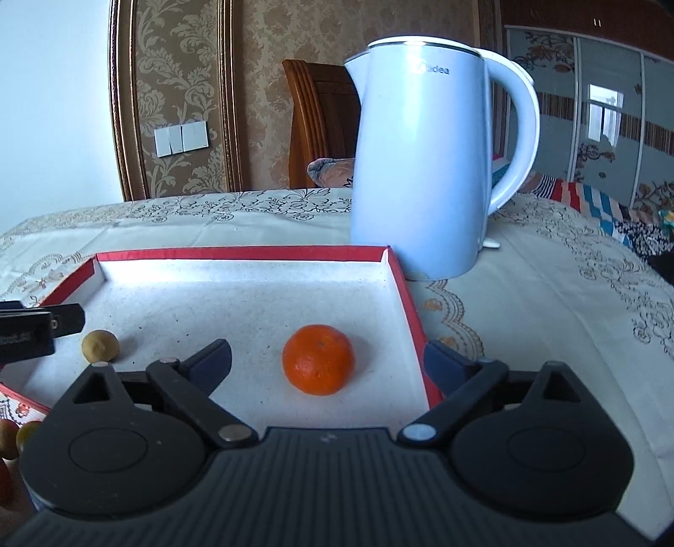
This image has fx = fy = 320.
Looking through the camera, the pale blue electric kettle is about 0.261 m away.
The span of the orange from edge to edge is 0.041 m.
The camera depth at the orange is 0.164 m.
Straight-line distance, the pale blue electric kettle at (x=426, y=168) to the orange at (x=318, y=359): 0.192 m.
